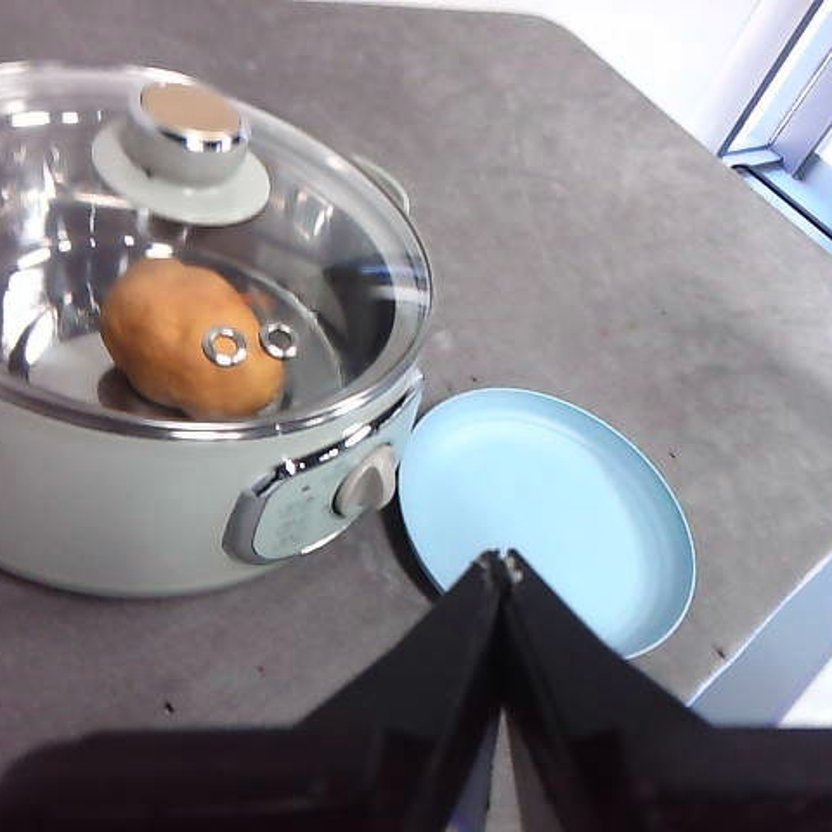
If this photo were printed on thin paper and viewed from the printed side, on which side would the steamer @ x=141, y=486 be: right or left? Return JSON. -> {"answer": "left"}
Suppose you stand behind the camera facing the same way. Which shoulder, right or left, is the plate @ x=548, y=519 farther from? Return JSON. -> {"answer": "left"}
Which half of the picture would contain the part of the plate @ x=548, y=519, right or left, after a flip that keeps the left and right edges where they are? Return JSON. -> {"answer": "right"}
